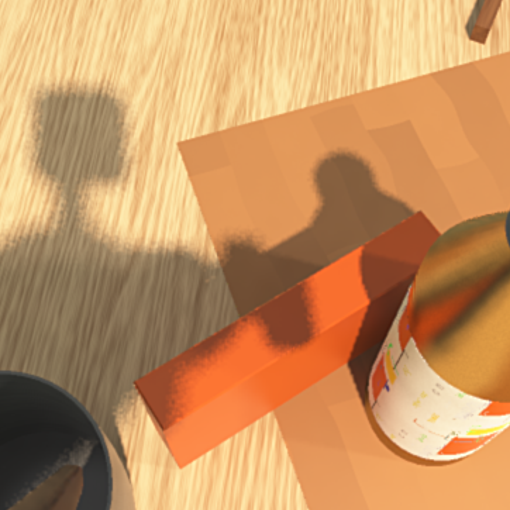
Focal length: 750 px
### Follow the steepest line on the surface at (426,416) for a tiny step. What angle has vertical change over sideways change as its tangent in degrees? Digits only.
90

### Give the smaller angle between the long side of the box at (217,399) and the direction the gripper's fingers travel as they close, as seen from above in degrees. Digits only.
34

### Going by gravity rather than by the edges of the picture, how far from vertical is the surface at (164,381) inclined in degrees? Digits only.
90

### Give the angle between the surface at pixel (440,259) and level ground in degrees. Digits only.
64

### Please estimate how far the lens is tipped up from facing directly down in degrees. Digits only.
27

